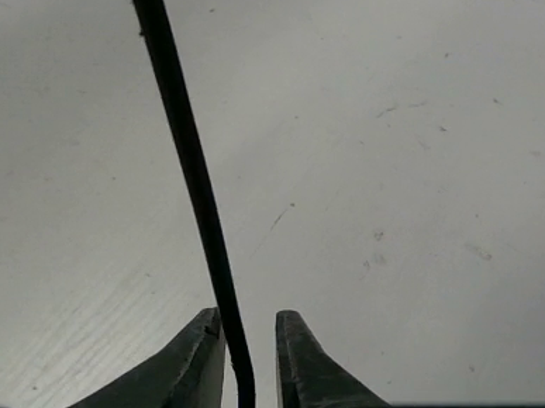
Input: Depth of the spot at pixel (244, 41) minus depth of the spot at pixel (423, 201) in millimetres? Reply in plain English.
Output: Around 96 mm deeper.
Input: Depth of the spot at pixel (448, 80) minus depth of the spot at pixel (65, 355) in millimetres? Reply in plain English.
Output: Around 152 mm deeper.
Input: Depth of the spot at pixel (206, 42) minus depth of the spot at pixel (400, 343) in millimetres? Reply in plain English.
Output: Around 153 mm deeper.
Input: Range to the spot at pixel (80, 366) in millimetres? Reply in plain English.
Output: Somewhere near 230 mm.
